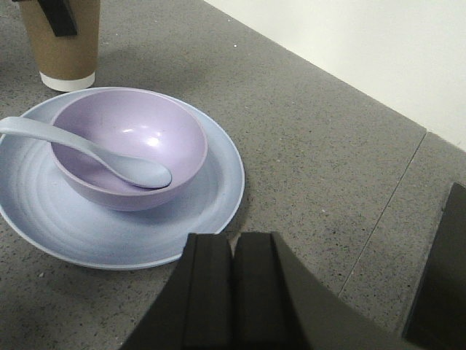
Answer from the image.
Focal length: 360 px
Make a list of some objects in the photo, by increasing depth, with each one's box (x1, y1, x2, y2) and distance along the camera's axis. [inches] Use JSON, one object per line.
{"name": "light blue plate", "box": [0, 88, 245, 270], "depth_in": 12.3}
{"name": "black flat panel", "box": [405, 183, 466, 350], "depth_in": 13.1}
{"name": "light blue spoon", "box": [0, 117, 172, 189], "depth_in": 14.1}
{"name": "light purple bowl", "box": [51, 88, 208, 211], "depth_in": 15.0}

